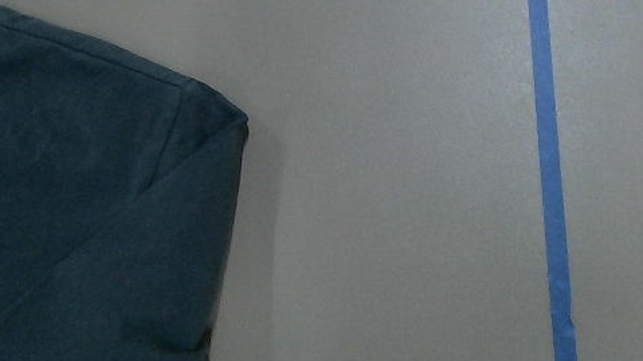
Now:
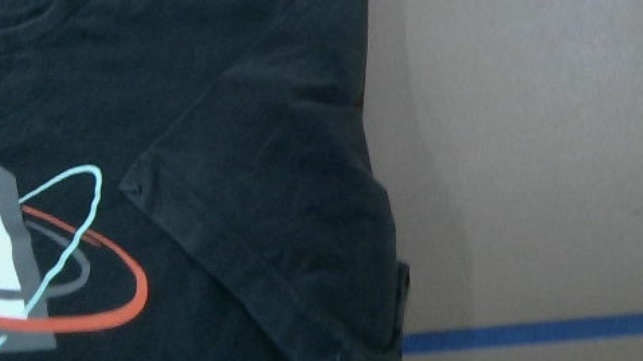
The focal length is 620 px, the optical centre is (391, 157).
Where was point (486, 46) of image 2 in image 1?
[361, 272]
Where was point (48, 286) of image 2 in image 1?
out of view
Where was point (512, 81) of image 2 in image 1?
[383, 322]
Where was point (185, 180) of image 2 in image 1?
out of view
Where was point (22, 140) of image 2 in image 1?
out of view
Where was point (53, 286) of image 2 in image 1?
out of view
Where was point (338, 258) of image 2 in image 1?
out of view
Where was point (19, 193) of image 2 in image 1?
out of view
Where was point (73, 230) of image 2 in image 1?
out of view
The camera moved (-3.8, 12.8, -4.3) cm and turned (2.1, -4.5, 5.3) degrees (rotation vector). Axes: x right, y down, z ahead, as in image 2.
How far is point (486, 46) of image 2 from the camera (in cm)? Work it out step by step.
Same point in image 1: (361, 272)
Lens distortion: small
With the camera's turn undone = (361, 272) rotated by (-2.1, 4.5, -5.3) degrees = (422, 296)
Parallax in y = 296 - 46 = 250 px
Pixels from centre = 296 - 157 = 139 px
Depth = (focal length * move down - pixels from centre * move ahead) / parallax = (620 * 12.8 - 139 * (-4.3)) / 250 = (7936 - (-597.7)) / 250 = 8533.7 / 250 = 34.1 cm
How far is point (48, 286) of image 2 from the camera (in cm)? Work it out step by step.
Same point in image 1: out of view, so can't triangulate
Depth by eye: about 33.8 cm
